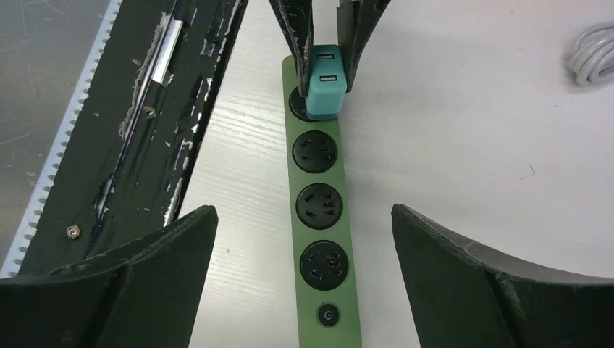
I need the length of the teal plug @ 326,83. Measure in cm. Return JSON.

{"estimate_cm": 5.5}

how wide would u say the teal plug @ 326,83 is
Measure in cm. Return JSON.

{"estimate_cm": 2.6}

